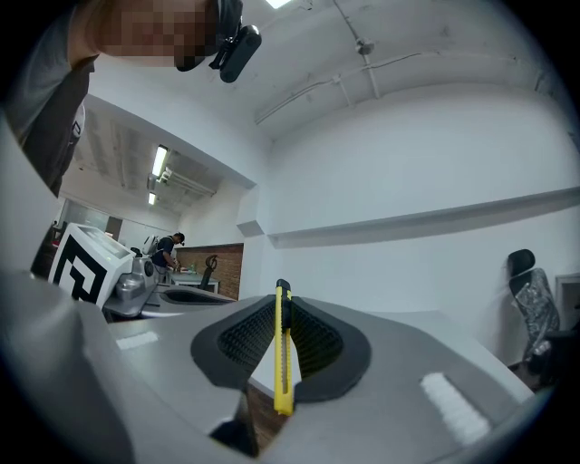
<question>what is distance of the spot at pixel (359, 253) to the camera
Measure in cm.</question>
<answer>105.7 centimeters</answer>
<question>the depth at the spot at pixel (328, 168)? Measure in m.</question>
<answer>1.257 meters</answer>
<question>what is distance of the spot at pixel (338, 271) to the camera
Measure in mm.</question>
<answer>1120 millimeters</answer>
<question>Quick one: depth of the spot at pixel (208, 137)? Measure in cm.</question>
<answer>114.7 centimeters</answer>
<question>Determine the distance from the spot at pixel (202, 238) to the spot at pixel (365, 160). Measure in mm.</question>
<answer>3211 millimeters</answer>
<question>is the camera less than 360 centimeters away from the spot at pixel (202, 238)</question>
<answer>yes</answer>
